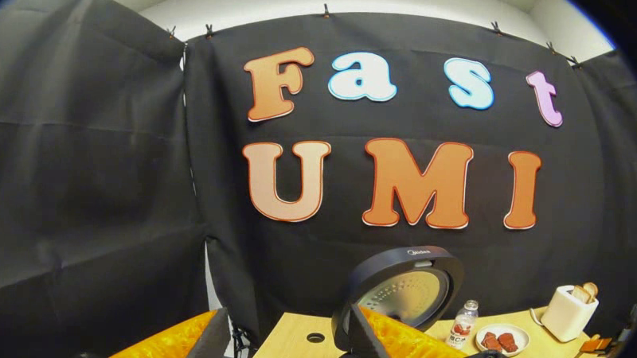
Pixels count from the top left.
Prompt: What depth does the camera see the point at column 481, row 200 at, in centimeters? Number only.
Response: 73.8

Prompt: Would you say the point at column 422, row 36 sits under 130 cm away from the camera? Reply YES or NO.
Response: YES

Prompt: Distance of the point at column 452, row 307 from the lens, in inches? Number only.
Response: 28.8

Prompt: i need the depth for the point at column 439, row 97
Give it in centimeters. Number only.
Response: 77.9

